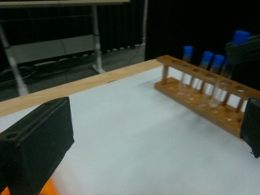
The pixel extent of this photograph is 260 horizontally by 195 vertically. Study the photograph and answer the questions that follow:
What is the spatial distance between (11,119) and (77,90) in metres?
0.170

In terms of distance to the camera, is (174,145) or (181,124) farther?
(181,124)

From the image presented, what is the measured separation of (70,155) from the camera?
0.286 m

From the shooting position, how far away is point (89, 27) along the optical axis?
6.856 feet

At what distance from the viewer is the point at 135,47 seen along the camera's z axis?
267.6 centimetres

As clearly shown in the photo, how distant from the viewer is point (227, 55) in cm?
22.4

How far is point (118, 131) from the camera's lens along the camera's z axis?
13.08 inches

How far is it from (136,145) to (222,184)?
0.140m

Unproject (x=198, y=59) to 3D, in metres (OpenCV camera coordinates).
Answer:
(0.453, -0.254, 1.136)

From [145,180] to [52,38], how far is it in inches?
77.53

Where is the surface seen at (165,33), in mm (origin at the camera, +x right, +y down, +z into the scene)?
(272, -487, 1334)

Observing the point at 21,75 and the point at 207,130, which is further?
the point at 21,75

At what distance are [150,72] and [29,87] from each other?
1.498 metres

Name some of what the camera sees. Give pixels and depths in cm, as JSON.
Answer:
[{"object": "wooden rack", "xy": [227, 116], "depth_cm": 34.6}]

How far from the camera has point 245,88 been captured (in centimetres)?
29.7

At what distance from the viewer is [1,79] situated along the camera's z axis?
1.802 metres

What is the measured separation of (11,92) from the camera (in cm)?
161.4

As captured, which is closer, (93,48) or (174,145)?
(174,145)
